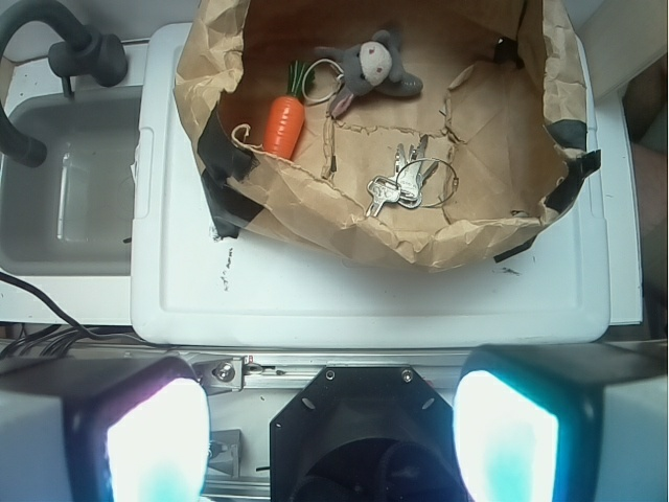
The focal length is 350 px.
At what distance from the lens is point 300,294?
0.286m

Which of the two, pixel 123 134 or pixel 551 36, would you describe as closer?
pixel 551 36

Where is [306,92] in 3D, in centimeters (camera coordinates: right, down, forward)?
(-1.0, -14.2, 29.6)

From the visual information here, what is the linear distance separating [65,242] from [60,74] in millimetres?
155

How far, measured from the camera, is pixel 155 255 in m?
0.290

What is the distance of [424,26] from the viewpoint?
28.6 centimetres

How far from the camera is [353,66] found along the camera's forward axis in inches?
10.59

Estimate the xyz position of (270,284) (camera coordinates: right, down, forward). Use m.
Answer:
(-0.040, 0.024, 0.288)

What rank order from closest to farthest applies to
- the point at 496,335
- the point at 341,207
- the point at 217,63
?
the point at 341,207
the point at 217,63
the point at 496,335

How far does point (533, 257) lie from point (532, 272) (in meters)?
0.012

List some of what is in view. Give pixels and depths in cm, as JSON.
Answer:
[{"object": "crumpled paper walls", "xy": [345, 224], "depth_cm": 17.2}, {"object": "silver keys", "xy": [402, 182], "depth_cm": 29.2}, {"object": "grey tub", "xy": [63, 200], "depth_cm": 30.9}, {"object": "white lid", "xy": [365, 299], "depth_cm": 28.3}]

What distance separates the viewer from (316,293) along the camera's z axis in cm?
28.5

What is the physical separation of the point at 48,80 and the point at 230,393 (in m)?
0.359

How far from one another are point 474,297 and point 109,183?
33.6 centimetres

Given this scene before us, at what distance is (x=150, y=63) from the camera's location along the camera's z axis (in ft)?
1.014

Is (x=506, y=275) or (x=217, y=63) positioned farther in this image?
(x=506, y=275)

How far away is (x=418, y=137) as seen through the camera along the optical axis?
298 millimetres

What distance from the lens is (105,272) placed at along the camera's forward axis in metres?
0.300
